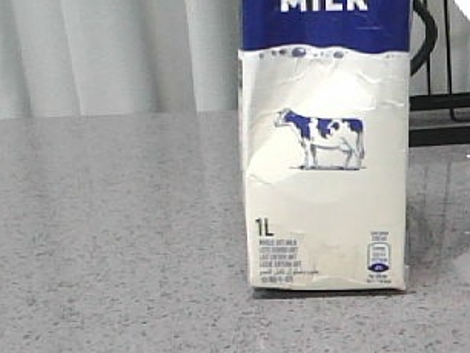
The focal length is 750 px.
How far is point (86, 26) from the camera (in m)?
0.73
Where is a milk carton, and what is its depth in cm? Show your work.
Pixel: (324, 109)
Opposite edges: (240, 108), (407, 108)
Size in pixels = 407 - 240 = 167 px
Actual size ~ 7.2 cm
Distance from the camera = focal length * actual size / size in pixels = 750 * 7.2 / 167 = 32.3 cm
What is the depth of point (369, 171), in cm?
33.1
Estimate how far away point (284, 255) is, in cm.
34.9
